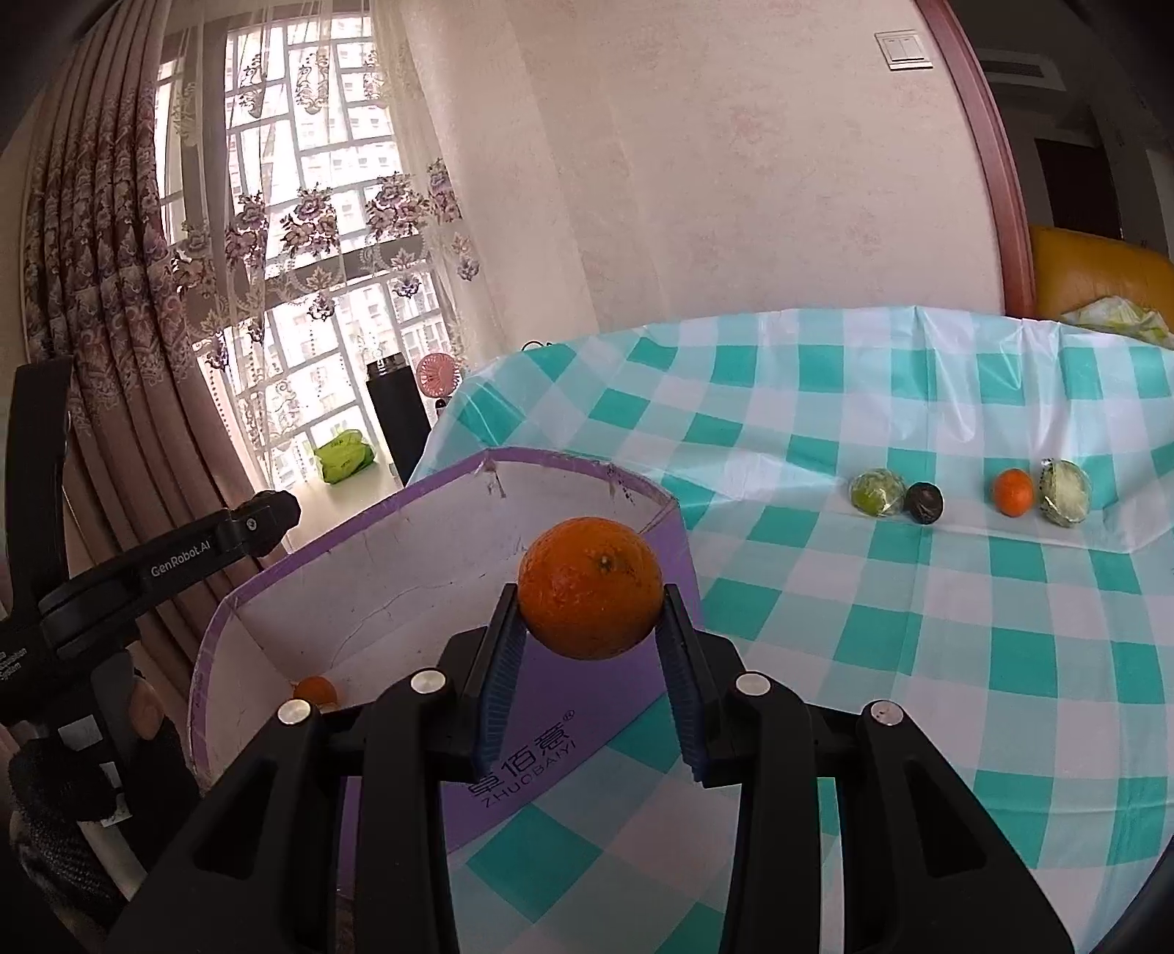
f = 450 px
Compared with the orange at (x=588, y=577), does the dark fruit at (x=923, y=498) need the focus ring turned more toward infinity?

yes

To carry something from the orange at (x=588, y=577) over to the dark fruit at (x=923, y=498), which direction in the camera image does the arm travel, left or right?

right

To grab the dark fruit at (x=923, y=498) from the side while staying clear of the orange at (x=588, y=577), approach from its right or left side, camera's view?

right

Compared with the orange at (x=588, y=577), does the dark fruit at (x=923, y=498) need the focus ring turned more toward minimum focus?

no

